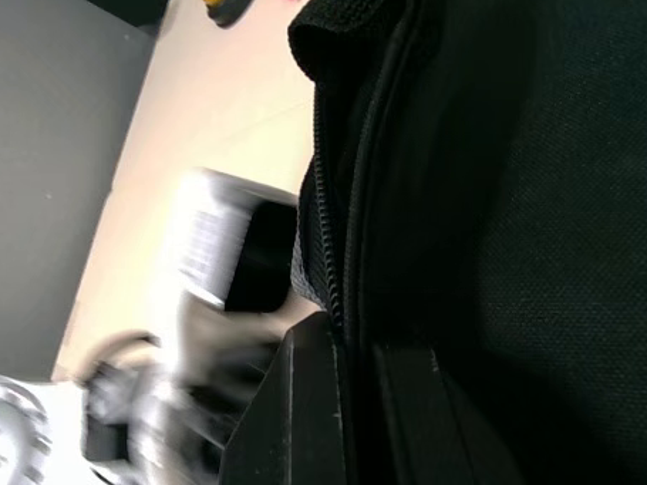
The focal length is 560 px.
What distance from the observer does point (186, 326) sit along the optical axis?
6.57 inches

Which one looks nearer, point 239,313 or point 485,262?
point 485,262

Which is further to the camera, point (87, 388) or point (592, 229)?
point (87, 388)

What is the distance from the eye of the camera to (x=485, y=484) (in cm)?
6.0

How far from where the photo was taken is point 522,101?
120mm

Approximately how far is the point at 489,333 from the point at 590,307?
0.057 feet

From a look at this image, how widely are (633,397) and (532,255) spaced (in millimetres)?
30

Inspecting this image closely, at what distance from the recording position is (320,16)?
3.54 inches

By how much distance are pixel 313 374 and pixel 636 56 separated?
0.099m

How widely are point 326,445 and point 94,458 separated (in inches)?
6.37

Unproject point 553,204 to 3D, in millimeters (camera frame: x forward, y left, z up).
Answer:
(108, -43, 7)

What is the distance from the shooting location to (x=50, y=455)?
205 mm

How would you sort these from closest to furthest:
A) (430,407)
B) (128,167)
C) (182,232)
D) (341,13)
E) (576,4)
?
(430,407) < (341,13) < (576,4) < (182,232) < (128,167)

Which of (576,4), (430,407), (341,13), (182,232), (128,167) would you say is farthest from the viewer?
(128,167)

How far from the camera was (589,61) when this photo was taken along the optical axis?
0.402ft

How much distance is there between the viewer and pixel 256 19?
20.52 inches

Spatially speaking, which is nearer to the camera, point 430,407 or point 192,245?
point 430,407

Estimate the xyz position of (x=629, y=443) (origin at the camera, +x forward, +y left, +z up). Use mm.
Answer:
(85, -47, -31)

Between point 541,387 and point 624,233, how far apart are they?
0.030 meters

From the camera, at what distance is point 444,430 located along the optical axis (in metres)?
0.065

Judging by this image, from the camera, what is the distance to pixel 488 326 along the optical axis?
4.08 inches

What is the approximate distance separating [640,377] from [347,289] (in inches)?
1.95

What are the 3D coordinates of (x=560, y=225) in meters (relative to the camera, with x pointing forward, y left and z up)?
(0.106, -0.044, 0.003)
